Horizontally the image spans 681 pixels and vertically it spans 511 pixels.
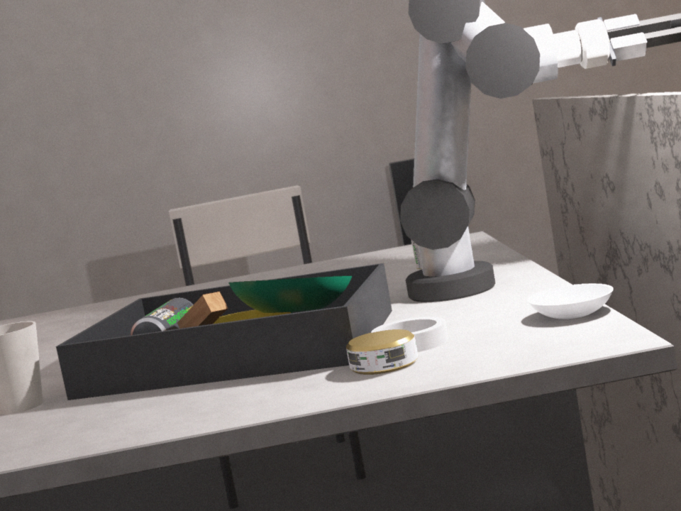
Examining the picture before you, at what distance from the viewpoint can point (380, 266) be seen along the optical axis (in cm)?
162.0

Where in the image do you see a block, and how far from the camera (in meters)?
(204,311), 1.454 meters

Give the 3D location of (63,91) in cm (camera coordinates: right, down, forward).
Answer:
(-112.5, -66.4, 442.1)

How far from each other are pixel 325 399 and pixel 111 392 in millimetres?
354

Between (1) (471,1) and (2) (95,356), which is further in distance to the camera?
(1) (471,1)

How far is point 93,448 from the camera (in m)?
1.21

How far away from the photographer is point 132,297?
7.444 feet

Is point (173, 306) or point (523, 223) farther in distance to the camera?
point (523, 223)

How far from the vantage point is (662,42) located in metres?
1.58

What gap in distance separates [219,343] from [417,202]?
0.42m

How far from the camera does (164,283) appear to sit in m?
4.57

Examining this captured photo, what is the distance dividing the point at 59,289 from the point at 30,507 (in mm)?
1242

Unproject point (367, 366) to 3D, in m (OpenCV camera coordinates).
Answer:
(0.033, 0.133, 1.302)

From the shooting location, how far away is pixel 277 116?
4569 millimetres

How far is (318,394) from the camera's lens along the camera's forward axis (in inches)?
49.70

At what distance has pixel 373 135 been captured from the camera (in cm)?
464.2

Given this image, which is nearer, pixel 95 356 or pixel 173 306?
pixel 95 356

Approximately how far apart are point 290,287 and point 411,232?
0.922 ft
